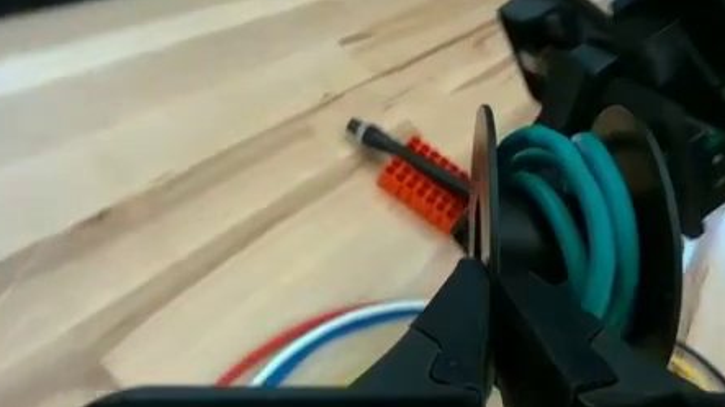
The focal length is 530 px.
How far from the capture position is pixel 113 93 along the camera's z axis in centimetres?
32.3

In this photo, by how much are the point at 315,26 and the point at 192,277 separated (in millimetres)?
235

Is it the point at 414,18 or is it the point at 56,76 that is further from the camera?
the point at 414,18

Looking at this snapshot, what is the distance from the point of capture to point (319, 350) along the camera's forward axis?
10.65 inches

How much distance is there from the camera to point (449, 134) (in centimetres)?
40.0

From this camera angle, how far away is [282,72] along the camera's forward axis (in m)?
0.380

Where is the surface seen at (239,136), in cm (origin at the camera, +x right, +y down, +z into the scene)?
(-7.3, -4.1, 33.4)

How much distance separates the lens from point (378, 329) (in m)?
0.287

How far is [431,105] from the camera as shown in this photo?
0.414 metres

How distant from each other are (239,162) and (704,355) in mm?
343

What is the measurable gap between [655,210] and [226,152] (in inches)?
10.25

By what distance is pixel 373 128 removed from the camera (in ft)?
1.156

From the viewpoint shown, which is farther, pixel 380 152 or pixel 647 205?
pixel 380 152

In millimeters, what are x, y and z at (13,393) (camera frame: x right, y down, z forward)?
(-135, 74, 225)

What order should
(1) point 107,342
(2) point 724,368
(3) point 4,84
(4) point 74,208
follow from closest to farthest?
(1) point 107,342, (4) point 74,208, (3) point 4,84, (2) point 724,368

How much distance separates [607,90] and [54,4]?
33.4 cm

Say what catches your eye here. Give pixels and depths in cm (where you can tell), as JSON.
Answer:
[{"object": "green cord", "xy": [570, 223]}, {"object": "small orange connector", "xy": [424, 178], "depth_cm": 34.1}]

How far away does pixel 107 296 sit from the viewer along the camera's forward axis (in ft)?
0.842
